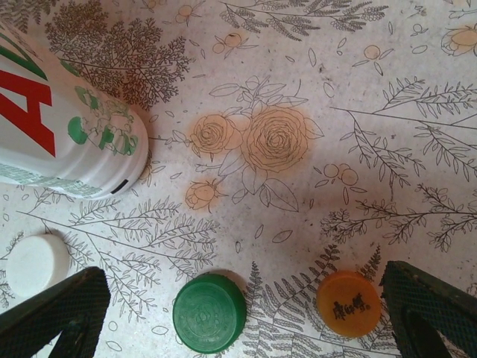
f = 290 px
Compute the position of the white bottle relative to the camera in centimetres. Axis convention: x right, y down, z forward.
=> [-7.8, -1.8, 13.4]
